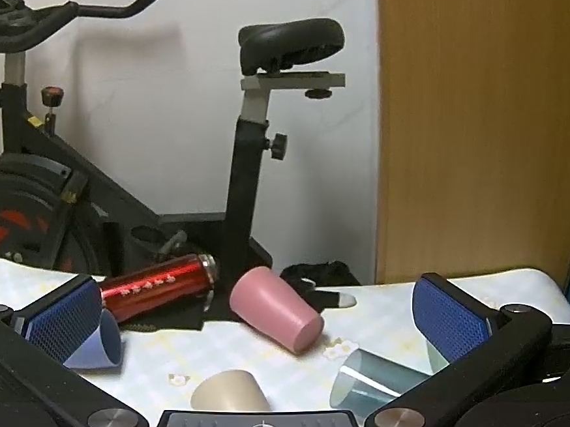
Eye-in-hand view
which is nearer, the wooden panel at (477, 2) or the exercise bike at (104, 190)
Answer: Pretty sure it's the wooden panel.
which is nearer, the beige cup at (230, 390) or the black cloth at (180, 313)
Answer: Pretty sure it's the beige cup.
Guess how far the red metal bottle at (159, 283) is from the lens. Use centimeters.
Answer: Around 60 centimeters.
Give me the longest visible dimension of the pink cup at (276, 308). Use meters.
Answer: 0.12 meters.
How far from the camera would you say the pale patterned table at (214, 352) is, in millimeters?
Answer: Roughly 549 millimeters from the viewpoint.
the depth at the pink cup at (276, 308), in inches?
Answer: The pink cup at (276, 308) sits about 21 inches away.
